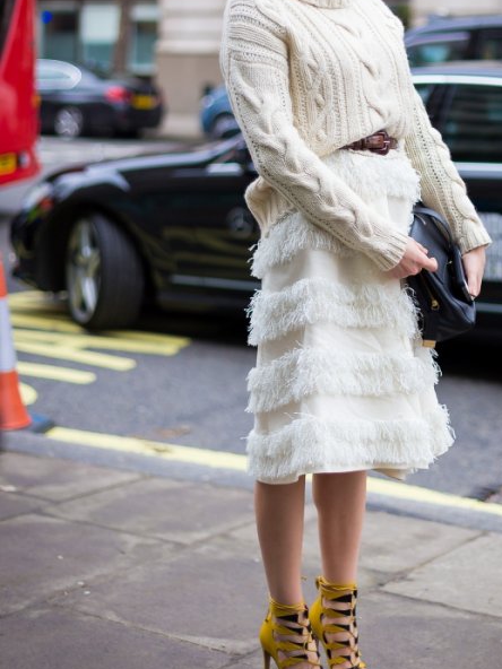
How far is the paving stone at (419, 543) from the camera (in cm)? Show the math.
Opposite edges: (366, 515), (477, 535)
Real size ≈ 35.9 cm
Apparent size = √((477 - 366)² + (535 - 515)²) = 113 px
Focal length ≈ 1410 px
Distance = focal length · real size / apparent size = 1410 · 35.9 / 113 = 448.0 cm
